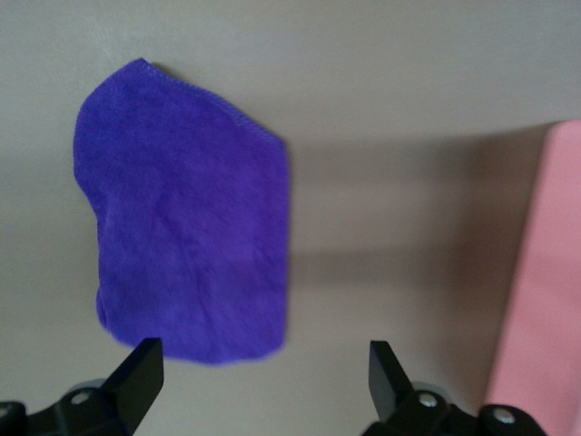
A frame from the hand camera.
Operator: How much distance separates the camera from the pink bin seen at (545, 291) (mm)? Answer in JSON.
Robot: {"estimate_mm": 296}
Operator: Verify: the point at (521, 358) has smaller depth from the camera than the point at (236, 103). Answer in JSON.
Robot: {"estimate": false}
Operator: whether the point at (282, 322) is farther from the viewer than the point at (369, 57)
Answer in JSON.
Robot: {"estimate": true}
